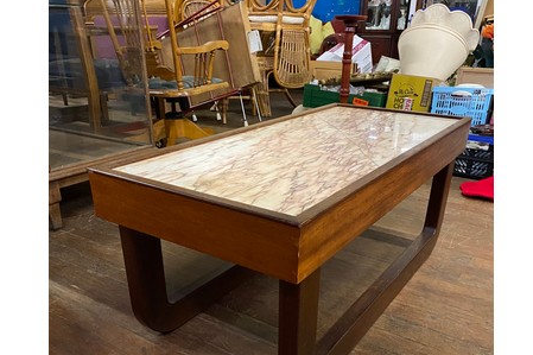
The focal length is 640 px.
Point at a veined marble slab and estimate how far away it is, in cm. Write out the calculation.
Pixel: (293, 157)
Edges: (115, 169), (455, 124)
Apparent size = √((455 − 115)² + (169 − 124)²) = 343 px
Physical size ≈ 94.5 cm
Depth = focal length × physical size / apparent size = 640 × 94.5 / 343 = 176.3 cm
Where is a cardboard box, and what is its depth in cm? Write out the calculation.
Pixel: (411, 93)
Edges: (387, 96), (439, 83)
Apparent size = √((439 − 387)² + (96 − 83)²) = 54 px
Physical size ≈ 28.7 cm
Depth = focal length × physical size / apparent size = 640 × 28.7 / 54 = 340.1 cm
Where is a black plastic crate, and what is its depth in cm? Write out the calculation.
Pixel: (475, 163)
Edges: (454, 171), (493, 156)
Apparent size = √((493 − 454)² + (171 − 156)²) = 42 px
Physical size ≈ 19.9 cm
Depth = focal length × physical size / apparent size = 640 × 19.9 / 42 = 303.2 cm
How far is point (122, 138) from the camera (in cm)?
284.8
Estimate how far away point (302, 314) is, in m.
1.55
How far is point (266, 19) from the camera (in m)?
4.12
